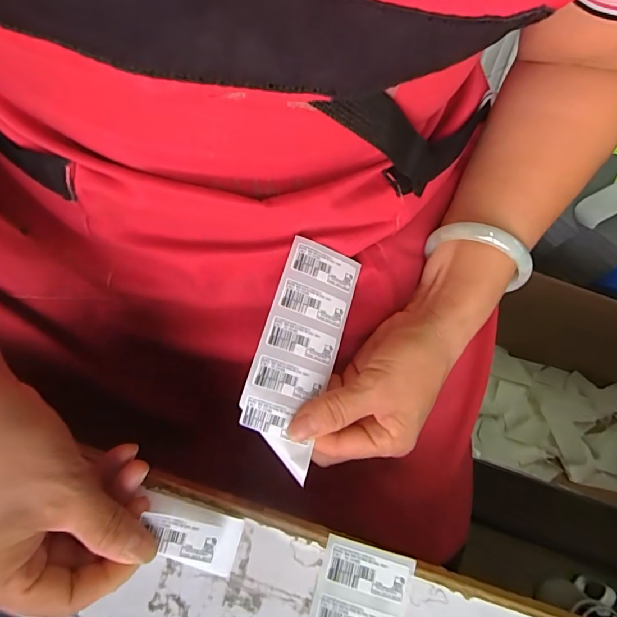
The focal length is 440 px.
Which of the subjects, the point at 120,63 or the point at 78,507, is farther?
the point at 78,507

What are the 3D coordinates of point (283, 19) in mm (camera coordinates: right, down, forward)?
(-10, -113, 173)

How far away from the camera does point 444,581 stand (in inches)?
9.90

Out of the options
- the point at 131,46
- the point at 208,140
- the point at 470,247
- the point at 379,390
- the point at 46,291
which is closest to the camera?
the point at 131,46

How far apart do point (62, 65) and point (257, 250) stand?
0.453 ft

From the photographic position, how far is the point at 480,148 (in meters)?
0.319

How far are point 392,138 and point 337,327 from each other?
12.0 centimetres

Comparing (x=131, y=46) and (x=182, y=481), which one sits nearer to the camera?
(x=131, y=46)

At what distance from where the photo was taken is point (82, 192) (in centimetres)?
25.3

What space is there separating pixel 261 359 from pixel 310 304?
4.7 centimetres

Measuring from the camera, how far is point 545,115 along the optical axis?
0.290m

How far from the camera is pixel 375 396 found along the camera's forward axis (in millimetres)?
257

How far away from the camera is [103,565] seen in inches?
9.12

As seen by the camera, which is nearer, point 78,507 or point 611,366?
point 78,507

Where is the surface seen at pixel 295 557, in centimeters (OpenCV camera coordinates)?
(-0.8, 14.2, 25.6)

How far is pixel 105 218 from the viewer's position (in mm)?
268

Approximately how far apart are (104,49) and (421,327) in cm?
21.5

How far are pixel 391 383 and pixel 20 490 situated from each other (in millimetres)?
189

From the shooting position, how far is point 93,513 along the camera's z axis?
0.218 metres

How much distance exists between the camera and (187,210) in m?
0.255

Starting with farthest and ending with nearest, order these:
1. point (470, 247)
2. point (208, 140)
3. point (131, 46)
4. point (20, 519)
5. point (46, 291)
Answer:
point (46, 291), point (470, 247), point (208, 140), point (20, 519), point (131, 46)

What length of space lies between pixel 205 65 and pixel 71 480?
19.5 centimetres

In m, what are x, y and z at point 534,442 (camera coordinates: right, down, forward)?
(0.476, 0.282, 0.937)
